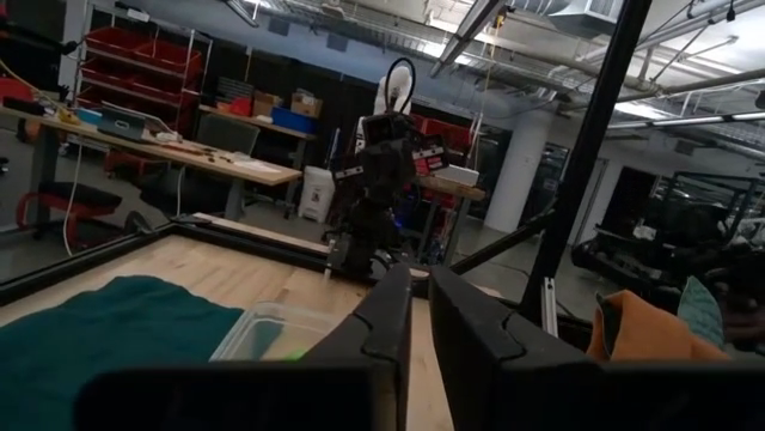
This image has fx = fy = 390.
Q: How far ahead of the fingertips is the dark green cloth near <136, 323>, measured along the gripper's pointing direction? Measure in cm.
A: approximately 26.9 cm
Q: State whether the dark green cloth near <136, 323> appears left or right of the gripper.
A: left
